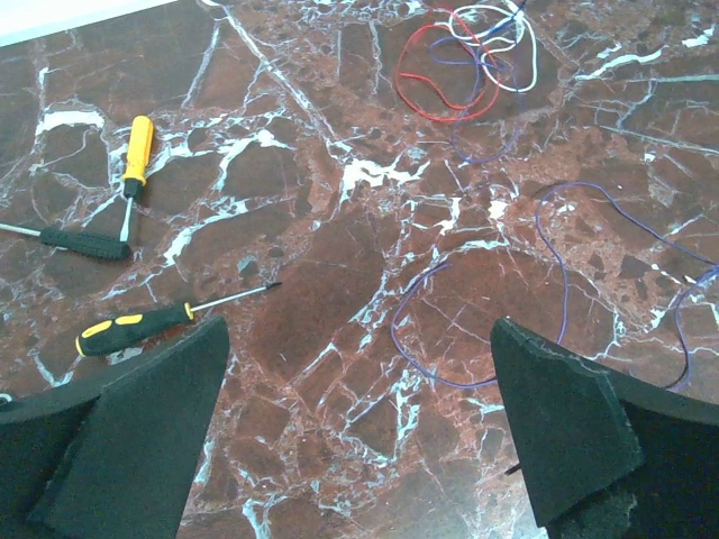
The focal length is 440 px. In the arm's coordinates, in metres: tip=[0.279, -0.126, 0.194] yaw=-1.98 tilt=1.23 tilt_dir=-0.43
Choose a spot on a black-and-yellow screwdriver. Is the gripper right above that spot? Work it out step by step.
Black-and-yellow screwdriver: at (110, 336)
Going straight down, the gripper lands at: (344, 386)
Gap right in the picture ≈ -0.176 m
Gap up in the picture ≈ 0.034 m
Picture right, in the arm's axes = (cos(yaw), sin(yaw)) = (cos(-1.98), sin(-1.98)) = (-0.398, -0.917)
Picture up, in the arm's axes = (-sin(yaw), cos(yaw)) = (0.917, -0.398)
Move = gap right * picture right + gap up * picture up = -0.176 * (-0.398, -0.917) + 0.034 * (0.917, -0.398) = (0.101, 0.148) m
New position = tip + move = (0.279, -0.126) + (0.101, 0.148) = (0.380, 0.022) m
Length of the move = sqrt(0.101^2 + 0.148^2) = 0.179 m
Lined up (within 0.02 m)? 0.179 >= 0.02, so no
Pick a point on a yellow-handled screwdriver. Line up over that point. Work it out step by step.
Yellow-handled screwdriver: at (140, 135)
Going straight down, the gripper lands at: (344, 386)
Gap right in the picture ≈ -0.190 m
Gap up in the picture ≈ 0.224 m
Picture right, in the arm's axes = (cos(yaw), sin(yaw)) = (cos(-1.98), sin(-1.98)) = (-0.398, -0.917)
Picture up, in the arm's axes = (-sin(yaw), cos(yaw)) = (0.917, -0.398)
Move = gap right * picture right + gap up * picture up = -0.190 * (-0.398, -0.917) + 0.224 * (0.917, -0.398) = (0.281, 0.085) m
New position = tip + move = (0.279, -0.126) + (0.281, 0.085) = (0.560, -0.041) m
Length of the move = sqrt(0.281^2 + 0.085^2) = 0.294 m
Lined up to begin with (within 0.02 m)? 0.294 >= 0.02, so no
